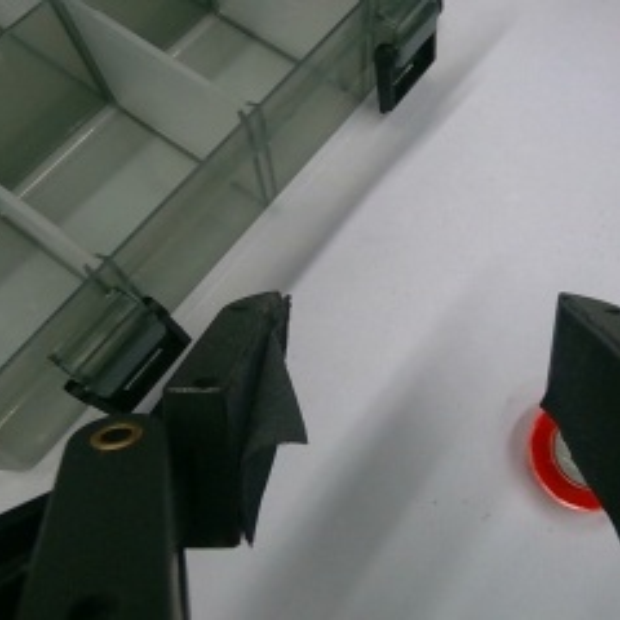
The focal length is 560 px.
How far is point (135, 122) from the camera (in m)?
0.174
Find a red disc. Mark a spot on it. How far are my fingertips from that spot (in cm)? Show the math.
Where the fingertips would meet: pixel (413, 348), depth ≈ 11.4 cm
Red disc: pixel (567, 489), depth ≈ 13.7 cm
Ahead = object depth − fingertip depth = 13.7 − 11.4 = 2.3 cm
Right of the fingertips ≈ 4.0 cm
Down from the fingertips ≈ 3.6 cm
Total distance = √(ahead² + right² + down²) = √(2.3² + 4.0² + 3.6²) = 5.9 cm
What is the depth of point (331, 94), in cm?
15.5
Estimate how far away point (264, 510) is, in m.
0.139
